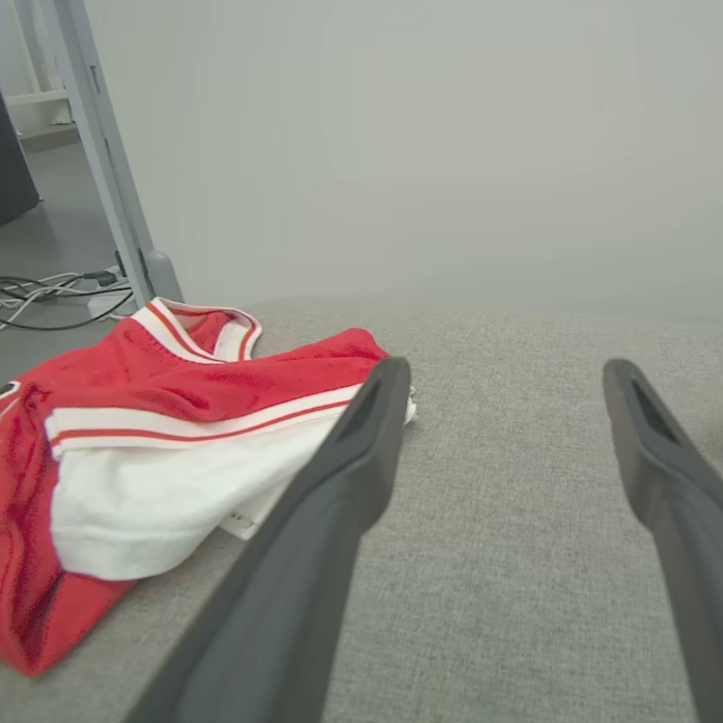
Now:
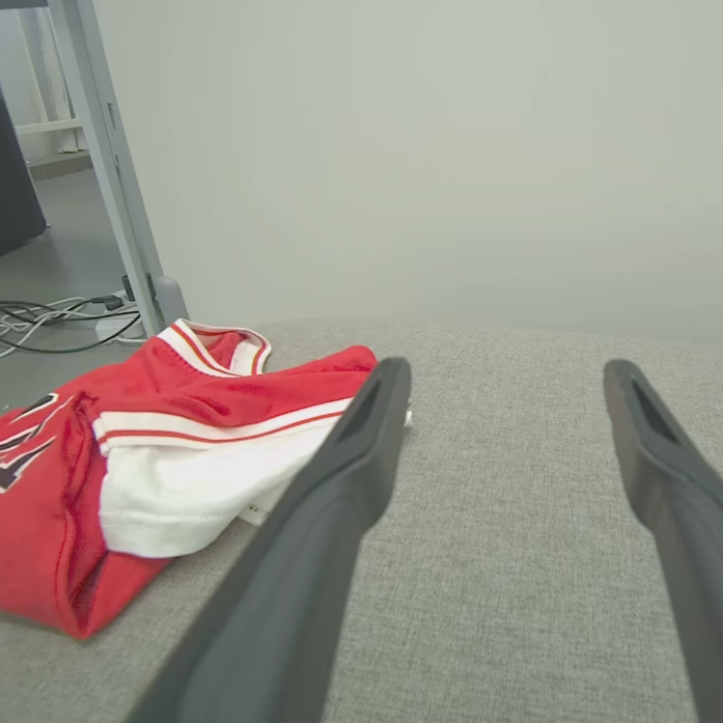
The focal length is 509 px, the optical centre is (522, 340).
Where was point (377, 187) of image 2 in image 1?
[376, 156]
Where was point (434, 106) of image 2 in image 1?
[438, 68]
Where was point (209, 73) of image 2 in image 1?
[196, 31]
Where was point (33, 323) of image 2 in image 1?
[24, 299]
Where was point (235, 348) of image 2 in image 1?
[221, 329]
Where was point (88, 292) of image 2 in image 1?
[81, 267]
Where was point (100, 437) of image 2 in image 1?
[52, 438]
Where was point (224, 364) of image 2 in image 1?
[207, 348]
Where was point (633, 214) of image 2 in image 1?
[650, 187]
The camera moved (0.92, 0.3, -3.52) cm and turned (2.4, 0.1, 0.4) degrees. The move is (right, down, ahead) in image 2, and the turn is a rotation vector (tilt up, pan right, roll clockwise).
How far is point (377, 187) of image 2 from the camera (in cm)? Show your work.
In image 1: (376, 156)
Lens distortion: small
Without the rotation = (376, 156) rotated by (-2.4, -0.1, -0.4) degrees = (376, 181)
Parallax in y = 181 - 187 = -6 px, too small to triangulate
Depth by eye ≈ 69.1 cm
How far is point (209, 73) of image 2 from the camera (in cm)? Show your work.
In image 1: (196, 31)
Lens distortion: too large to triangulate
Depth by eye ≈ 65.2 cm
